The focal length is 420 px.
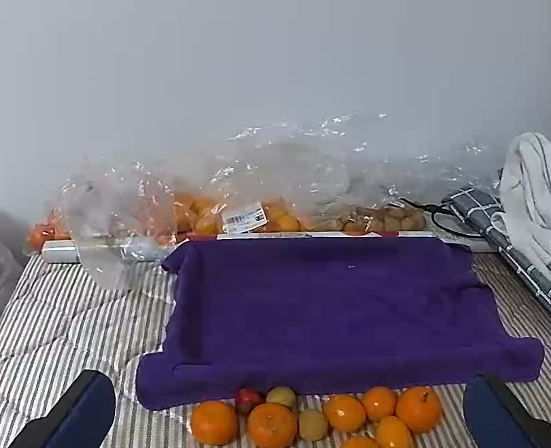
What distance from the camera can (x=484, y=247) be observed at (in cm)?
56.1

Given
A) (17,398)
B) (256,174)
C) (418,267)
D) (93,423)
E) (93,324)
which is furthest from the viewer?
(256,174)

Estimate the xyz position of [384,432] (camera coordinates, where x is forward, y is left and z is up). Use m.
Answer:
(0.300, -0.088, -0.167)

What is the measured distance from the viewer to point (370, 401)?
0.331m

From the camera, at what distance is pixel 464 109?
0.648 meters

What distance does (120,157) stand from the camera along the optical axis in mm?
586

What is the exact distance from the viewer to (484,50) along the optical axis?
1.963 feet

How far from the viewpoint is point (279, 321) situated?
0.442 metres

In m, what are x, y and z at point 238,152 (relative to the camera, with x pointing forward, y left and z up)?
(0.603, 0.054, 0.105)

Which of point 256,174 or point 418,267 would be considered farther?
point 256,174

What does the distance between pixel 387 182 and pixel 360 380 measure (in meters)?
0.307

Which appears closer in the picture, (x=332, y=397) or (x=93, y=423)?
(x=93, y=423)

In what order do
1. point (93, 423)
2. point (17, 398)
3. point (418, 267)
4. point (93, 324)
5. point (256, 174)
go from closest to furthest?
point (93, 423), point (17, 398), point (93, 324), point (418, 267), point (256, 174)

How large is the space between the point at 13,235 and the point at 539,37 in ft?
3.295

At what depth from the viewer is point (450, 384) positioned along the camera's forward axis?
14.52 inches

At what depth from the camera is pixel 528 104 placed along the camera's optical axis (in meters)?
0.654

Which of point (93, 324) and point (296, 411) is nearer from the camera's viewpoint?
point (296, 411)

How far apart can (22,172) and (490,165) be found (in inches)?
29.83

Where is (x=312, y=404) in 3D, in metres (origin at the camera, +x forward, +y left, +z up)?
(0.354, -0.033, -0.162)

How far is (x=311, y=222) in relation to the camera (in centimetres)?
57.9

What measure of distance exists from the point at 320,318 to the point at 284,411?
146 mm

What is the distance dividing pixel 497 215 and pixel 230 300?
37.6 cm

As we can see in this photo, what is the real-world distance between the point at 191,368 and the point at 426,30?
57.7cm
